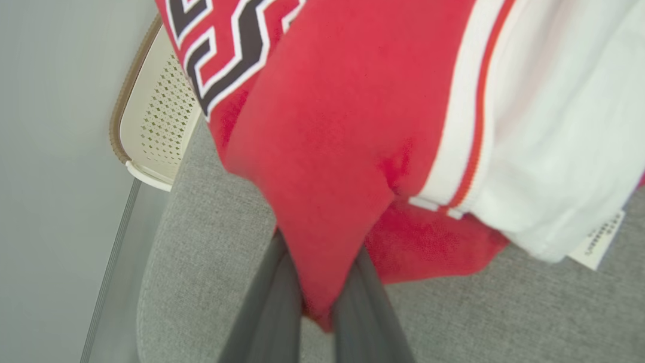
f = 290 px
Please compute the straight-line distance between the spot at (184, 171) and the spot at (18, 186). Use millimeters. It's about 298 millimeters.
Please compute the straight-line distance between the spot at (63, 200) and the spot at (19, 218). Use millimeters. It's about 53 millimeters.
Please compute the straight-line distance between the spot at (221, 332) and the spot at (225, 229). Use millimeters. It's about 51 millimeters.
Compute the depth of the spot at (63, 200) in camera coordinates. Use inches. Its depth is about 14.3 inches.
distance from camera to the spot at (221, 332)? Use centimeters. Maybe 14.6 centimeters.
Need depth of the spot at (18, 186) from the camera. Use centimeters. The camera is 30.6 centimeters from the spot at (18, 186).
